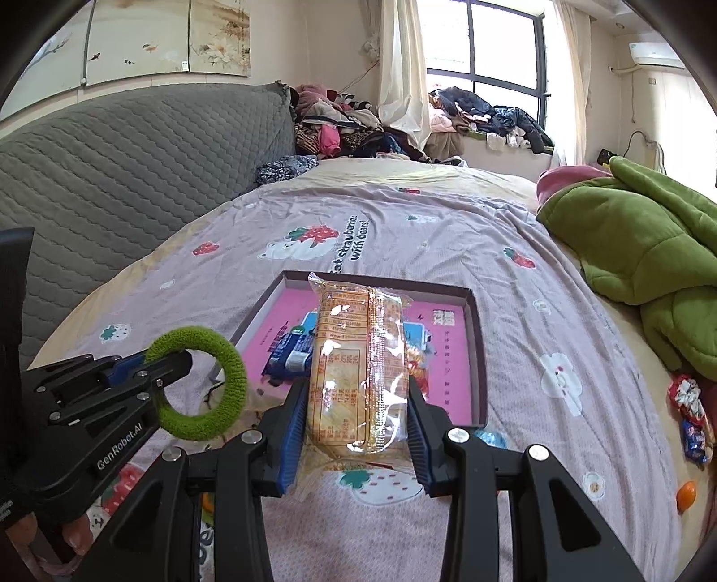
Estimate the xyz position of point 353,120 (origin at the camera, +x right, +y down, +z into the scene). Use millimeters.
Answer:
(-14, -1373, 1607)

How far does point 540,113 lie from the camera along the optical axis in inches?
79.33

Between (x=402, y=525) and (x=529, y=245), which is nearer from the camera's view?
(x=402, y=525)

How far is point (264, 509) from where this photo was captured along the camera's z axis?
18.6cm

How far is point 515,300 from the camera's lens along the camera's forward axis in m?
0.396

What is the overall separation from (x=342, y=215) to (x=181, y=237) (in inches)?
18.37

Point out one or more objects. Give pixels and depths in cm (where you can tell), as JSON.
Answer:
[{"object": "blue wrapped snack", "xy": [291, 352], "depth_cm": 30.8}, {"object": "green blanket", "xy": [649, 250]}, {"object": "long clear cracker packet", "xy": [358, 358]}]

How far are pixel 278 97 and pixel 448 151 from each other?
1603 millimetres

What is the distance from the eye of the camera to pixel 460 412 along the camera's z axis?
26.0cm

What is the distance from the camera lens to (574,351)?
30.3cm

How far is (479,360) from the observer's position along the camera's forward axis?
29.3 centimetres

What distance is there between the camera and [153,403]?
0.329 ft

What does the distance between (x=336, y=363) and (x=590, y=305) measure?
48.8 cm

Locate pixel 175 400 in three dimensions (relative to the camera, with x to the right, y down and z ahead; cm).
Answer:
(-21.8, 10.6, 27.0)

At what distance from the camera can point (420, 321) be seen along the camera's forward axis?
1.222 ft

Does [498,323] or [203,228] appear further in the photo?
[203,228]

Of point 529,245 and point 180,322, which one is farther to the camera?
point 529,245

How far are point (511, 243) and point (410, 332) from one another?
376mm
